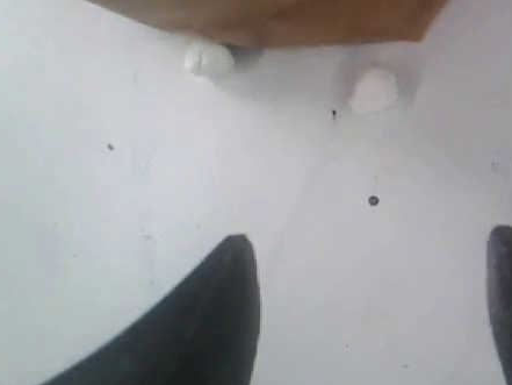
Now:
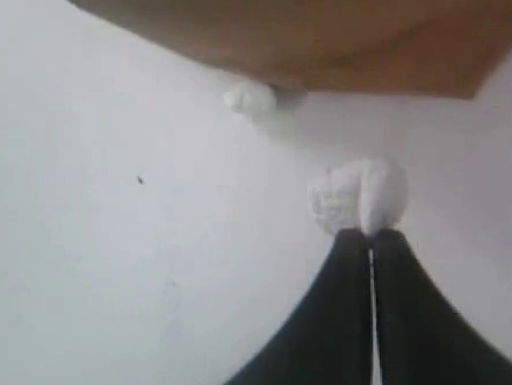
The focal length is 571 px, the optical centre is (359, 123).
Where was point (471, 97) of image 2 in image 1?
[419, 39]
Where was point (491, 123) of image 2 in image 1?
[440, 62]
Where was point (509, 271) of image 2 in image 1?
[464, 198]
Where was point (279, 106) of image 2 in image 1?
[237, 66]
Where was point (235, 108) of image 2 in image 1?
[194, 71]
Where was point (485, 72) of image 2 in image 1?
[430, 14]
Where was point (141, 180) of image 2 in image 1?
[109, 148]
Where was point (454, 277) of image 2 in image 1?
[414, 209]
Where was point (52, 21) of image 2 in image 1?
[12, 6]
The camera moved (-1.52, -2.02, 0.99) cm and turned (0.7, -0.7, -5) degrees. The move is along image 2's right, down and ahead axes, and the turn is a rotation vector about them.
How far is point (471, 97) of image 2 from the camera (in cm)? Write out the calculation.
Match in image 1: (419, 39)
Lens distortion: small
Corrected for the turn = (419, 39) rotated by (-0.7, 0.7, 5) degrees = (433, 52)
Shift in y = 52 - 97 = -45 px
Pixels from centre = 52 - 123 = -71 px
Depth = (focal length * move down - pixels from centre * move ahead) / shift = (571 * (-2.02) - (-71) * 0.99) / (-45) = (-1153.42 - (-70.29)) / (-45) = -1083.13 / (-45) = 24.1 cm
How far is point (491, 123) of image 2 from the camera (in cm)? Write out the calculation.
Match in image 1: (440, 62)
Lens distortion: small
Corrected for the turn = (440, 62) rotated by (-0.7, 0.7, 5) degrees = (452, 77)
Shift in y = 77 - 123 = -46 px
Pixels from centre = 77 - 123 = -46 px
Depth = (focal length * move down - pixels from centre * move ahead) / shift = (571 * (-2.02) - (-46) * 0.99) / (-46) = (-1153.42 - (-45.54)) / (-46) = -1107.88 / (-46) = 24.1 cm
